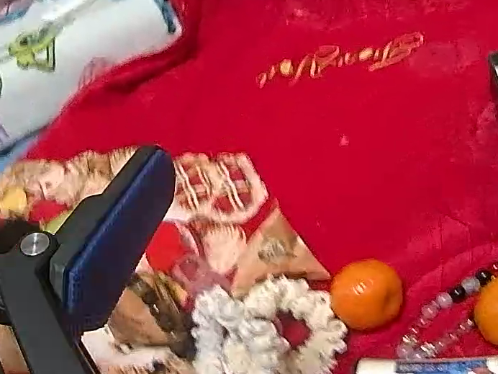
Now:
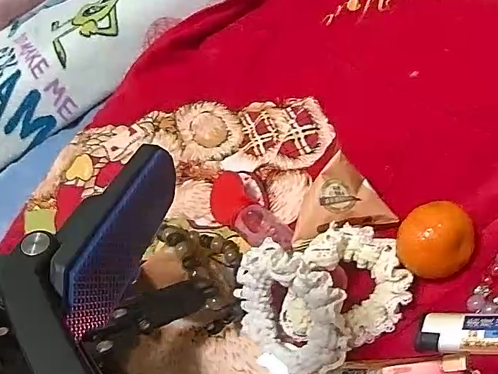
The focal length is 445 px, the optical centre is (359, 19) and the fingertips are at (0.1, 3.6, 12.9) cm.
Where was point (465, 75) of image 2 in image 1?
[392, 145]
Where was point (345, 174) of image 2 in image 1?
[282, 231]
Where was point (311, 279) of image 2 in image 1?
[255, 327]
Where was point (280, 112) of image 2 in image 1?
[213, 166]
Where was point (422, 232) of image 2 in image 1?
[354, 286]
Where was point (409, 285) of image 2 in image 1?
[342, 334]
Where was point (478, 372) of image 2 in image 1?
out of view
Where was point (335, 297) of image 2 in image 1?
[277, 343]
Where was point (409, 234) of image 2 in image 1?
[342, 288]
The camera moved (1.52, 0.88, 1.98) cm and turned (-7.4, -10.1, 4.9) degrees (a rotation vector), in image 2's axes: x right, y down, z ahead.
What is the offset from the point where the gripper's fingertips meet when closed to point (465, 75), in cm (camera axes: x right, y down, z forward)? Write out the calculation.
Same point in image 1: (392, 145)
Lens distortion: small
Without the rotation = (392, 145) rotated by (7.4, 10.1, -4.9) degrees = (479, 81)
Parallax in x = 479 - 465 = 14 px
Pixels from centre = 479 - 359 = 120 px
Depth = (focal length * move right - pixels from centre * move ahead) / parallax = (445 * 1.52 - 120 * 1.98) / 14 = (676.4 - 237.6) / 14 = 438.8 / 14 = 31.3 cm
Right of the camera ≈ 7.6 cm
Down from the camera ≈ 4.0 cm
From the fingertips = (right, down, depth) - fingertips = (7.6, 4.0, 31.3) - (0.1, 3.6, 12.9) = (7.5, 0.4, 18.4) cm
Would closing now pinch that exact spot? no
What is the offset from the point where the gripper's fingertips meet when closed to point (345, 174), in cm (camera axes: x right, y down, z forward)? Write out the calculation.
Same point in image 1: (282, 231)
Lens distortion: too large to triangulate
Depth by eye ≈ 22.7 cm
Right of the camera ≈ -0.7 cm
Down from the camera ≈ 8.2 cm
From the fingertips = (right, down, depth) - fingertips = (-0.7, 8.2, 22.7) - (0.1, 3.6, 12.9) = (-0.8, 4.6, 9.8) cm
Would closing now pinch that exact spot? no
